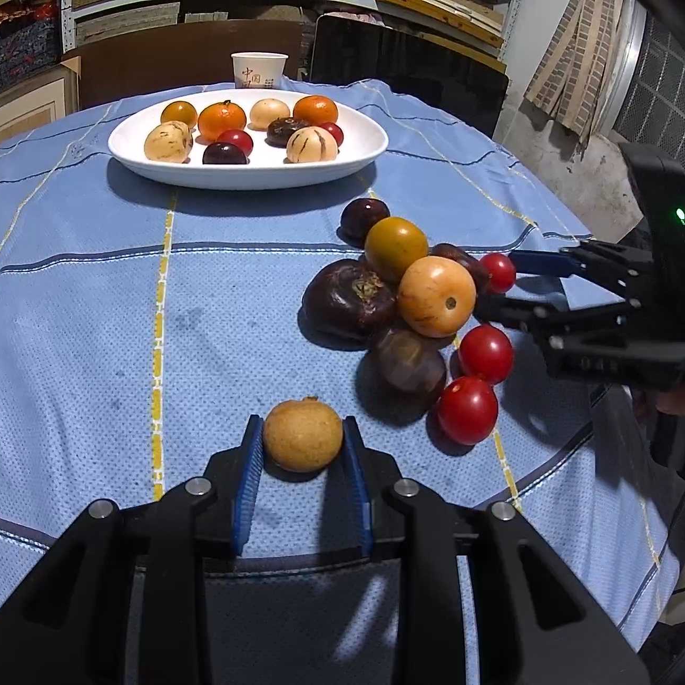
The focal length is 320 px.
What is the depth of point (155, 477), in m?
0.112
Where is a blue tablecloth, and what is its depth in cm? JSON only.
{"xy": [42, 315], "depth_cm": 14.2}
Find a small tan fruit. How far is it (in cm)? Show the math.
Pixel: (303, 434)
Endpoints: (263, 435), (343, 435)
Size in pixels = 343 − 263 = 80 px
True size ≈ 2.8 cm
Depth = focal length × true size / size in pixels = 320 × 2.8 / 80 = 11.2 cm
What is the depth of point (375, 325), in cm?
14.7
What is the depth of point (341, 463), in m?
0.125
